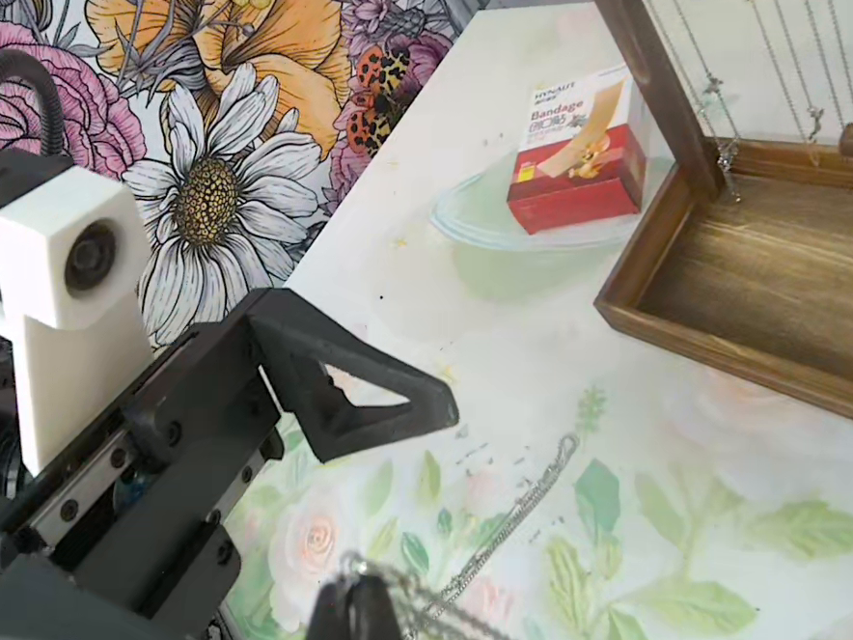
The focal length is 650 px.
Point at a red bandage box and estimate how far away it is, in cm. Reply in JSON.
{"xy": [575, 180], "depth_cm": 54.1}
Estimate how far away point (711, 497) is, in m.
0.39
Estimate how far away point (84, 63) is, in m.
0.71
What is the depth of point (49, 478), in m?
0.19
